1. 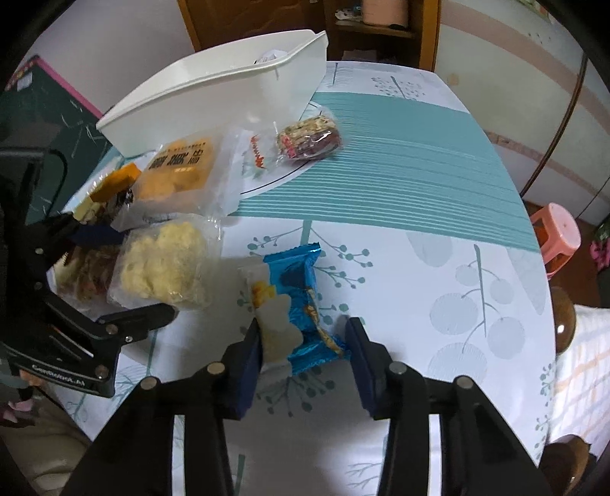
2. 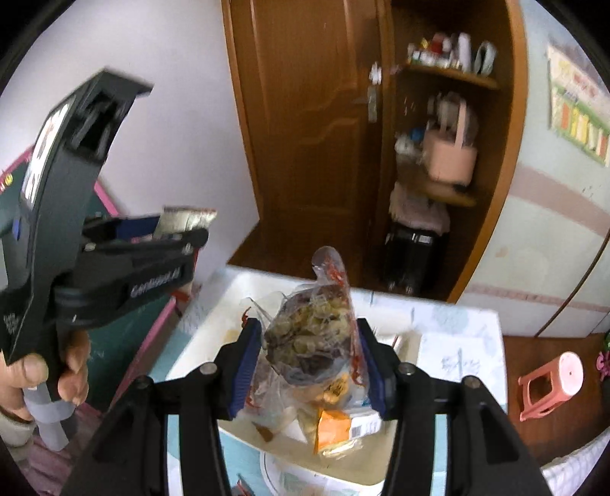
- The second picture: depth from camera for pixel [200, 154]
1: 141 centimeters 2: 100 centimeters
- 2
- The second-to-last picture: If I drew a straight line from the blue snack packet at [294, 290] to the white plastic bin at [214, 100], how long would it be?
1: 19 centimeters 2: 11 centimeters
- 1
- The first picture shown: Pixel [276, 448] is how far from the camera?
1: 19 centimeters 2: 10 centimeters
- 2
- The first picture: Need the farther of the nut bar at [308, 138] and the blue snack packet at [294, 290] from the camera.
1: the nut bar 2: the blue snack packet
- 1
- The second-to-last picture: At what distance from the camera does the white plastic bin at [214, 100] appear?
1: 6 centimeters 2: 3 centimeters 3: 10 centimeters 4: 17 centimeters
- 4
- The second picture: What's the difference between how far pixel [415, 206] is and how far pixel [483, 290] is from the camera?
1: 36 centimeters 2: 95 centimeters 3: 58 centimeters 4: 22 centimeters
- 4
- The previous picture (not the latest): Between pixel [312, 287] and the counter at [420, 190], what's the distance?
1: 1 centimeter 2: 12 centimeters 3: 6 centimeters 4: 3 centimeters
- 2
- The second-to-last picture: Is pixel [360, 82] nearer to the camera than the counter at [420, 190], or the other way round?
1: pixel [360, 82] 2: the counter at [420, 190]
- 2
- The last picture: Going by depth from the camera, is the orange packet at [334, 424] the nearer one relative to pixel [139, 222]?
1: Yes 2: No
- 2
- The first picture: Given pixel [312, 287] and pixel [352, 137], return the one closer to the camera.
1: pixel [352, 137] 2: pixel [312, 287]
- 2
